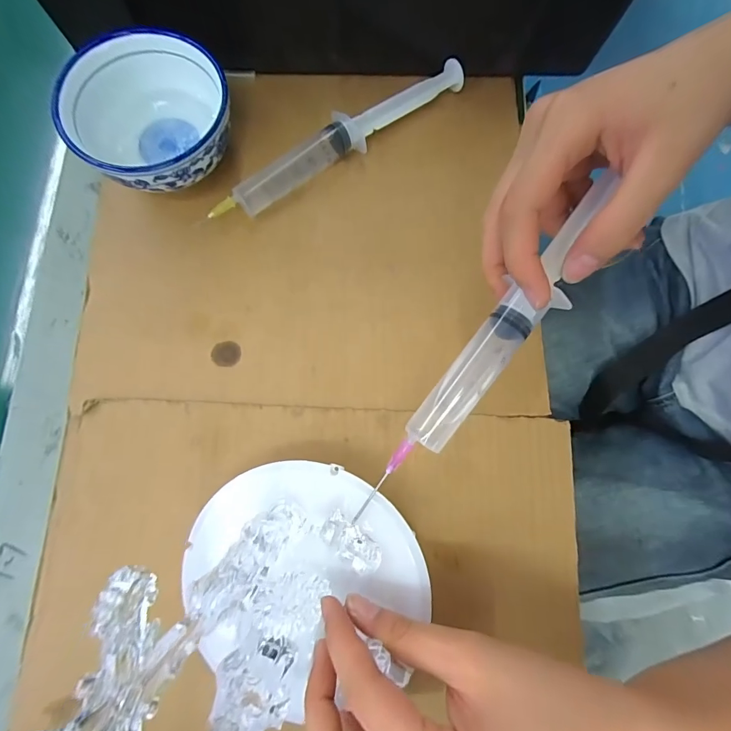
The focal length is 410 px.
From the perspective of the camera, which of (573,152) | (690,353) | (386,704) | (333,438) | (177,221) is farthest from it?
(690,353)

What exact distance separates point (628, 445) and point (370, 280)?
292mm

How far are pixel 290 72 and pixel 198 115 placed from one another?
3.42 inches

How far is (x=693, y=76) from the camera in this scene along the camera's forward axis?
16.2 centimetres

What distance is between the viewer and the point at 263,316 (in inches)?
10.61

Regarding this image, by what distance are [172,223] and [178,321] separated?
0.071 metres

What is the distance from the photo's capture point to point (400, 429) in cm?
25.5

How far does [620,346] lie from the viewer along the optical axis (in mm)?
376

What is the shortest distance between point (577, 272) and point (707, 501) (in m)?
0.275

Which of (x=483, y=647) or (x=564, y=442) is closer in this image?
(x=483, y=647)

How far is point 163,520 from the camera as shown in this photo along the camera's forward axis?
0.751 ft

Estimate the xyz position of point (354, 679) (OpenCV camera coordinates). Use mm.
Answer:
(-4, 118, 154)

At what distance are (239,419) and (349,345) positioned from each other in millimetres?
83

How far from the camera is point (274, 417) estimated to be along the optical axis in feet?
0.832

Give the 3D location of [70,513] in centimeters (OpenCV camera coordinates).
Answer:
(-17.1, 8.6, 23.8)

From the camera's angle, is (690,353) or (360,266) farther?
(690,353)

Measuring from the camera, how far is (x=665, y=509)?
334 millimetres

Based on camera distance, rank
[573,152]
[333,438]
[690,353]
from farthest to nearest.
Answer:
[690,353], [333,438], [573,152]

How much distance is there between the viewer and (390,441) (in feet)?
0.827

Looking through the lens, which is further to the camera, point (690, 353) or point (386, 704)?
point (690, 353)

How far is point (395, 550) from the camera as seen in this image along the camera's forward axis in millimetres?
202

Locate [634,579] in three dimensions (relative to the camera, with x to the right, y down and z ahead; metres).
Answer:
(0.221, 0.176, 0.338)

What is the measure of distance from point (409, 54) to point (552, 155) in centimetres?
20.8
